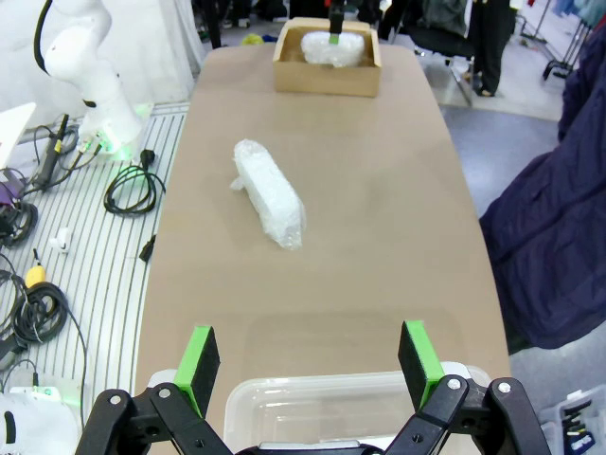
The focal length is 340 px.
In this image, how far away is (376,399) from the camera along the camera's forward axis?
45.5cm

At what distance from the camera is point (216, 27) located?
199.0 centimetres

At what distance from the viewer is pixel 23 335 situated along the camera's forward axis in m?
0.58

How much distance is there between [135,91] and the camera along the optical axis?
188.5 cm

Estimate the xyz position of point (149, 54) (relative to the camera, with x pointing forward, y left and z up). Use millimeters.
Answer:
(1670, 891, 1039)

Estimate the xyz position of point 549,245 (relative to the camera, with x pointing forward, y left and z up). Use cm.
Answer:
(50.5, -43.7, -1.8)

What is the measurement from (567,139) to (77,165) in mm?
1188

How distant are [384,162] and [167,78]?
5.717ft

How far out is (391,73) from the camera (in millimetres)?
823

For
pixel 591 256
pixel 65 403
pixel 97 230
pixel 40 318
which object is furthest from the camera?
pixel 97 230

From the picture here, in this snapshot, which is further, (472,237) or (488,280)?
(472,237)

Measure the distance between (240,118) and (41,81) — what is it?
183.1 cm

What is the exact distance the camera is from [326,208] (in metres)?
0.61

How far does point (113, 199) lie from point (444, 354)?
0.82 m

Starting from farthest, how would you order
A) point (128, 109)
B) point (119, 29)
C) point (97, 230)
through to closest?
point (119, 29)
point (128, 109)
point (97, 230)

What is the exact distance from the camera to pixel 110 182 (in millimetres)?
824

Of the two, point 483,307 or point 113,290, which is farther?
point 113,290

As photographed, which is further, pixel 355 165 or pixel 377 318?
pixel 355 165

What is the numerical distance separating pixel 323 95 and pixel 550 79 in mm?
3151

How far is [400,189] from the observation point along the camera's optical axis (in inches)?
24.97

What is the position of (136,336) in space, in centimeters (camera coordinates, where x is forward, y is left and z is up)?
(63.0, 34.0, -20.9)

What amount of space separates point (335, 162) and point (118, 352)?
1.927ft

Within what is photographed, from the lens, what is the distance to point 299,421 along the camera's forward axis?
1.449 feet
